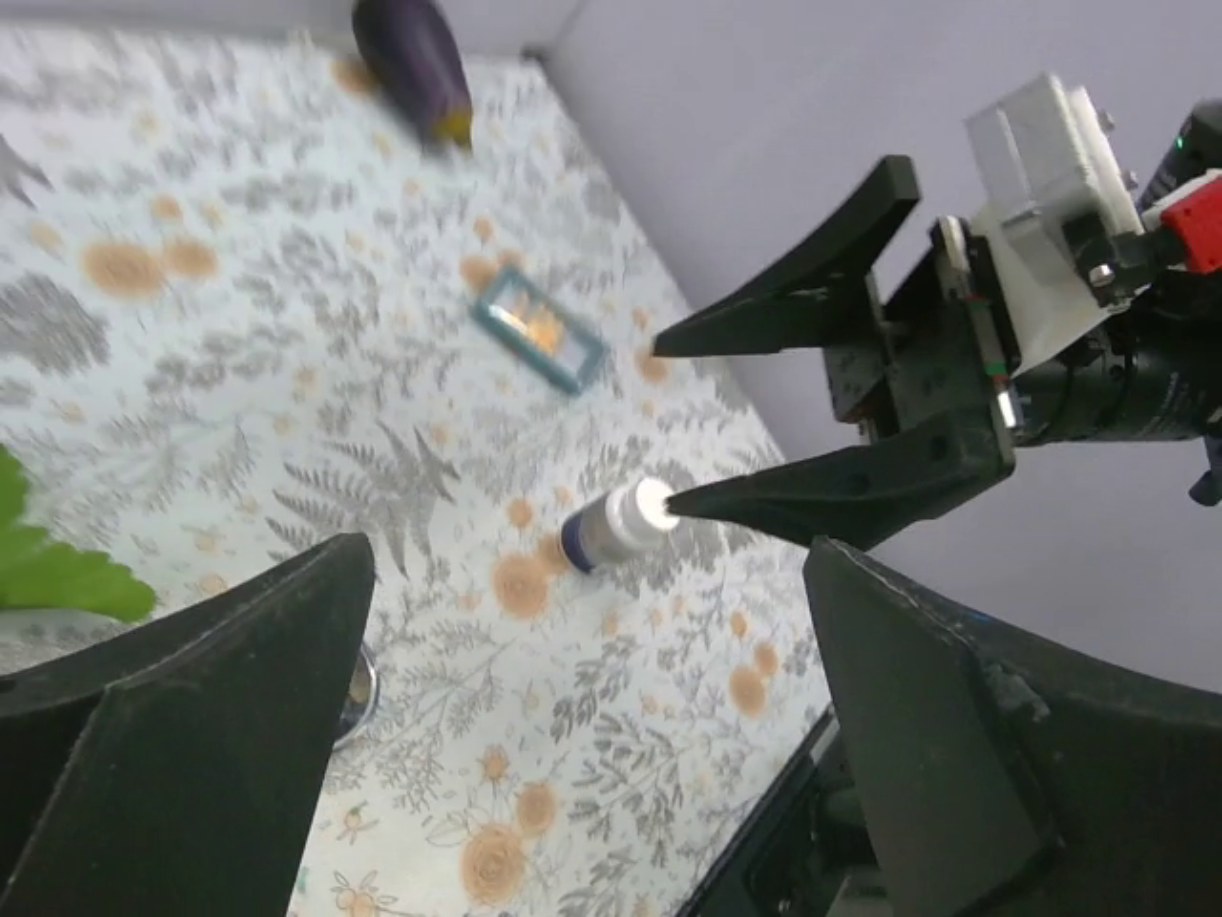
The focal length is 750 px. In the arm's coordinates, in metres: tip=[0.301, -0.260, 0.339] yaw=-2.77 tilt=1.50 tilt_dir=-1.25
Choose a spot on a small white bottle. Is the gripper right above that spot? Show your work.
Small white bottle: pixel (625, 524)
Spot straight below the gripper: (204, 798)
Error right in the picture ≈ 0.196 m
Error up in the picture ≈ 0.184 m
Picture right, in the arm's axes = (cos(yaw), sin(yaw)) = (cos(-2.77), sin(-2.77)) = (-0.932, -0.363)
Picture up, in the arm's axes = (-sin(yaw), cos(yaw)) = (0.363, -0.932)
Move = error right × picture right + error up × picture up = 0.196 × (-0.932, -0.363) + 0.184 × (0.363, -0.932) = (-0.116, -0.243) m
Target = tip + move = (0.301, -0.260) + (-0.116, -0.243) = (0.185, -0.503) m
Distance to move = √((-0.116)² + (-0.243)²) = 0.269 m
Lined up (within 0.02 m)? 0.269 ≥ 0.02, so no
